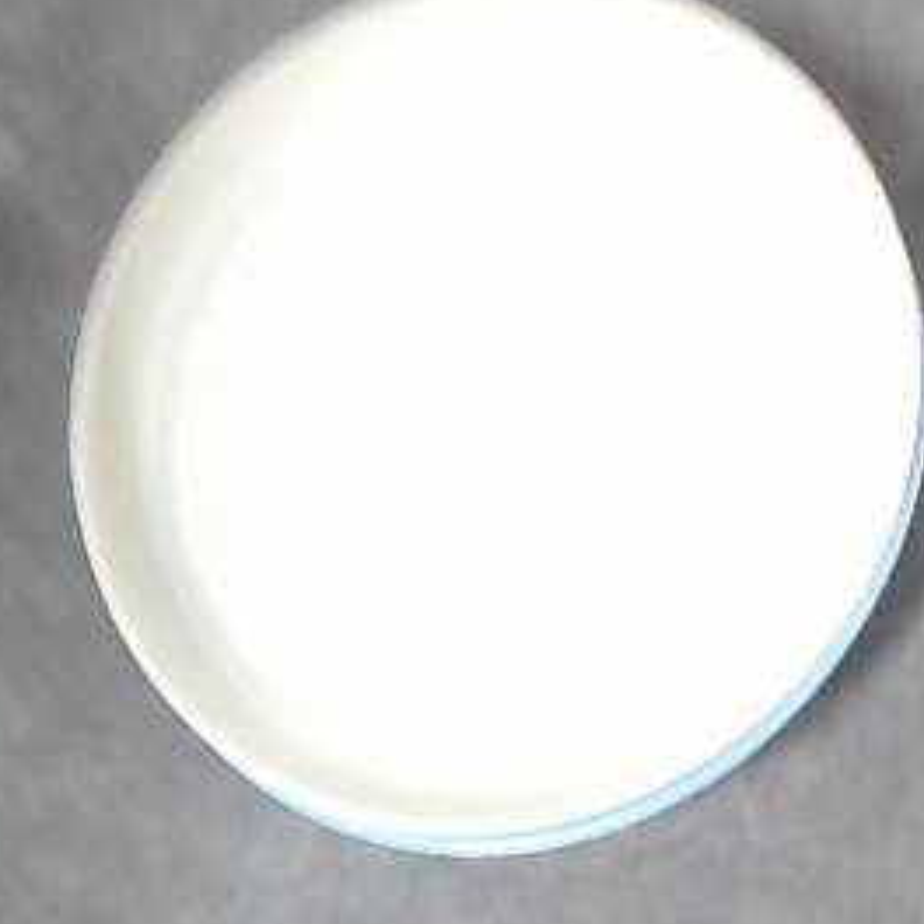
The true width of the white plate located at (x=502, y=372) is 21 cm.
